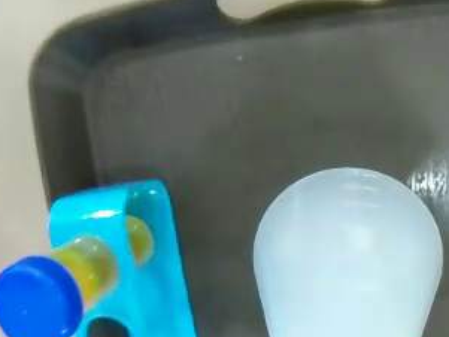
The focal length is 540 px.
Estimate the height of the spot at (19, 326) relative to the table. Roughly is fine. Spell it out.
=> twelve centimetres
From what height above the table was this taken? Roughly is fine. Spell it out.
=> twenty-seven centimetres
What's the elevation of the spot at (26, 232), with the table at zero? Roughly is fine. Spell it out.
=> zero centimetres
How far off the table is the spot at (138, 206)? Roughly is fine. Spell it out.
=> four centimetres
